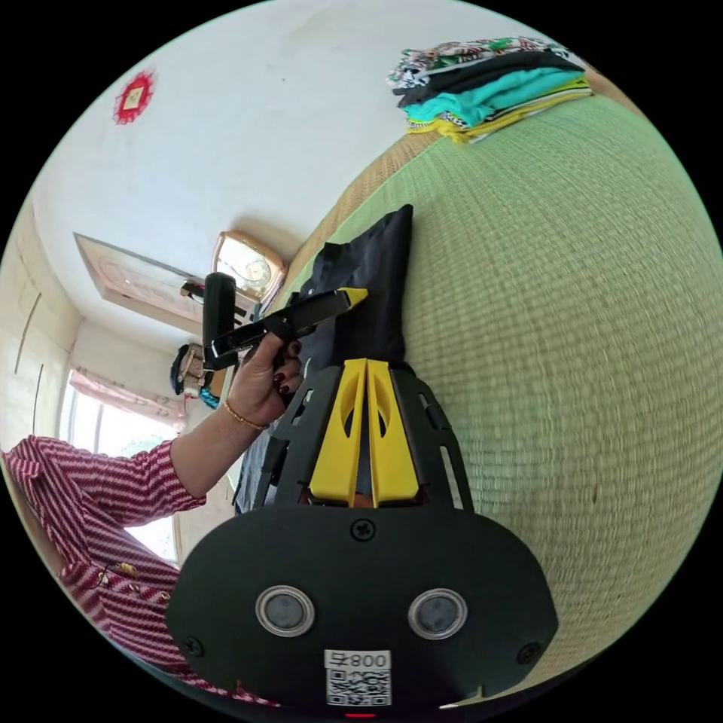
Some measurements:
[INFO] camera range to point (282, 334) (centimeters): 20.7
